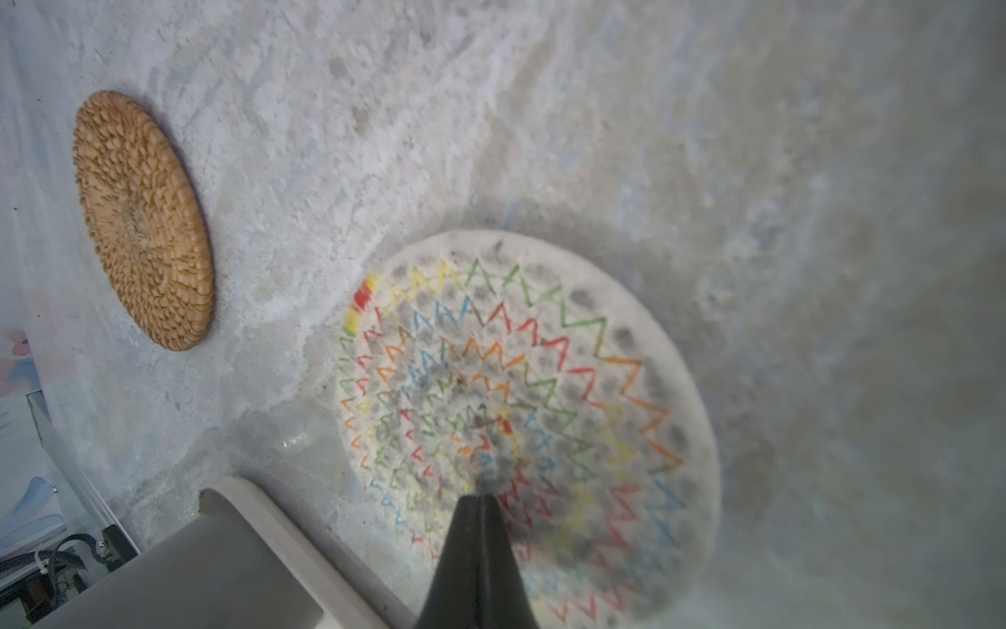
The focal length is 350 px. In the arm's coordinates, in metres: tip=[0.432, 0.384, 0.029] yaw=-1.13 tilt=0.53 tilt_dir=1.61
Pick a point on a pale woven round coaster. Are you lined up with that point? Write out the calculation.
Pale woven round coaster: pixel (138, 199)
Going straight down, the gripper lands at: (488, 491)
Error right in the picture ≈ -0.163 m
Error up in the picture ≈ 0.078 m
Picture right, in the arm's axes = (cos(yaw), sin(yaw)) = (cos(-1.13), sin(-1.13)) = (0.427, -0.904)
Picture up, in the arm's axes = (-sin(yaw), cos(yaw)) = (0.904, 0.427)
Move = error right × picture right + error up × picture up = -0.163 × (0.427, -0.904) + 0.078 × (0.904, 0.427) = (0.001, 0.181) m
New position = tip + move = (0.432, 0.384) + (0.001, 0.181) = (0.433, 0.565) m
Length of the move = √(0.001² + 0.181²) = 0.181 m
Lined up (within 0.02 m)? 0.181 ≥ 0.02, so no
